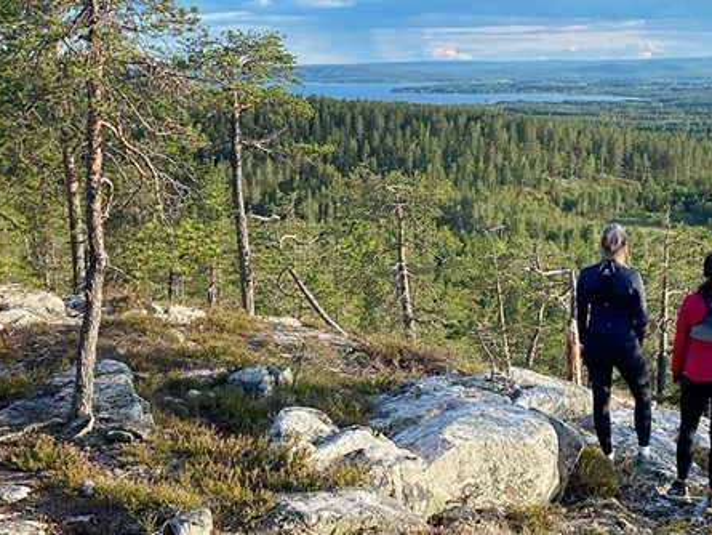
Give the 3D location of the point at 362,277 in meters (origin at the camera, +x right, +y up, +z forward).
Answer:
(0.37, -0.61, 45.28)

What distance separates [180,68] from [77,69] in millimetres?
1134

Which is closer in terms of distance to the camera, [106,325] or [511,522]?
[511,522]

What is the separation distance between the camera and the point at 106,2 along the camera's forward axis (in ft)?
24.8

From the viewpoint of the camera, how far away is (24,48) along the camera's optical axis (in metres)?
7.15

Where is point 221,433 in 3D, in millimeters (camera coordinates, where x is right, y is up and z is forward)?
(-1458, -1799, 8519)

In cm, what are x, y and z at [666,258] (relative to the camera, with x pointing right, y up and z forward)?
(1301, 37, 3256)

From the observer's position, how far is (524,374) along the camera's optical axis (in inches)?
489

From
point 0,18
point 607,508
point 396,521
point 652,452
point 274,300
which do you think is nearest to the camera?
point 396,521

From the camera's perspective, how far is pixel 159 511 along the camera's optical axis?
6.45m

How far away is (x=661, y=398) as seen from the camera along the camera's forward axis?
639 inches

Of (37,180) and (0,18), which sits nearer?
(0,18)

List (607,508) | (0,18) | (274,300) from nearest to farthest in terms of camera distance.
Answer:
(607,508), (0,18), (274,300)

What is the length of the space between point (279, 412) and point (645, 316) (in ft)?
13.4

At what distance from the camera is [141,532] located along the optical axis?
622cm

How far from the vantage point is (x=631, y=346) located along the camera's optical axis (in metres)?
7.52

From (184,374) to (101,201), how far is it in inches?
162

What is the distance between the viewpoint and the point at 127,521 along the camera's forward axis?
21.0 ft

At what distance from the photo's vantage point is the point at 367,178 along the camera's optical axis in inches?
1386

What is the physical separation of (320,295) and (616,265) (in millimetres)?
38128

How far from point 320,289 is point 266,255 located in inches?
383

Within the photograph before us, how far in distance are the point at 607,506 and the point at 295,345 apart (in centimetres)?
826

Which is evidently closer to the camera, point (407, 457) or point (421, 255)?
point (407, 457)
